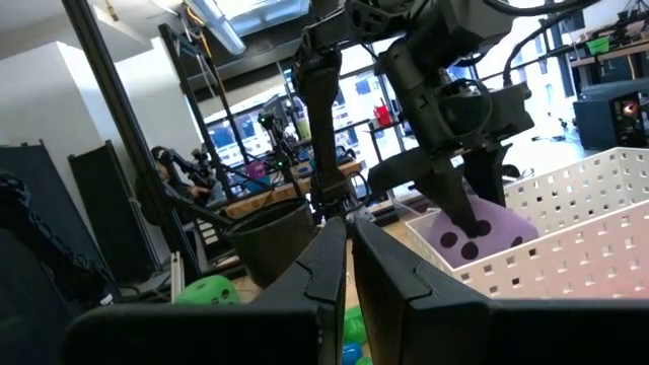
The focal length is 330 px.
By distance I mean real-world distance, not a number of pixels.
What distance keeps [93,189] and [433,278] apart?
3.760 meters

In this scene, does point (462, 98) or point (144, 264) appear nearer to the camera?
point (462, 98)

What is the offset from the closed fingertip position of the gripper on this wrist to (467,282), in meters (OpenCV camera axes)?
(0.110, 0.065, 0.166)

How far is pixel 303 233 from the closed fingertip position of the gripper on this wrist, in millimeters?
523

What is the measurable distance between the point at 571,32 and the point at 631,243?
13.270ft

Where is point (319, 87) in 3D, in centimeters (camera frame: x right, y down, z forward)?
(-0.7, -16.5, 57.9)

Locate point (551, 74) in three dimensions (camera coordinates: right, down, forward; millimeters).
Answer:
(2697, -1274, 3890)

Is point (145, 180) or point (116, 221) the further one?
point (116, 221)

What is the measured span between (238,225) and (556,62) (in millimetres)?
4554

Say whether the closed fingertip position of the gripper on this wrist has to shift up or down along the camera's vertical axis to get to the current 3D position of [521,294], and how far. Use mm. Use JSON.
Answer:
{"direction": "down", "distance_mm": 77}

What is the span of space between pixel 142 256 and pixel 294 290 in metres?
3.678

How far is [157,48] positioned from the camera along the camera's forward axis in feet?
11.194

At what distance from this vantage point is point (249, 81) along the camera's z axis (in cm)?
424.0

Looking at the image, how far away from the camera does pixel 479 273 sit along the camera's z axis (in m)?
0.275

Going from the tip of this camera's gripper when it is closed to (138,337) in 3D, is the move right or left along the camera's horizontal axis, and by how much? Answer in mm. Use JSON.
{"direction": "left", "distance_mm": 31}

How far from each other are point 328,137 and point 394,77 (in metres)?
0.330

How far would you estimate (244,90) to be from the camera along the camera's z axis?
4.237m

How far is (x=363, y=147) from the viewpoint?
160.91 inches

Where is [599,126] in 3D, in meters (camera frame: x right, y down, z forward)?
(2.515, -0.507, 2.985)

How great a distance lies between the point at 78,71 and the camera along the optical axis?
3.121 m

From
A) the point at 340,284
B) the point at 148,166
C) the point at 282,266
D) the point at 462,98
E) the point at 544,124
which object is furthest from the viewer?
the point at 544,124

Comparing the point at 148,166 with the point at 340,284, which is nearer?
the point at 340,284

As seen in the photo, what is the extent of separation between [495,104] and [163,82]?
377.2 cm

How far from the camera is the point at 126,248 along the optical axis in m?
3.189

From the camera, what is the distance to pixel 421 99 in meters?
0.322

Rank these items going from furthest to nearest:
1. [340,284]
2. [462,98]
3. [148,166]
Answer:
[148,166]
[462,98]
[340,284]

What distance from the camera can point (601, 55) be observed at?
8.683ft
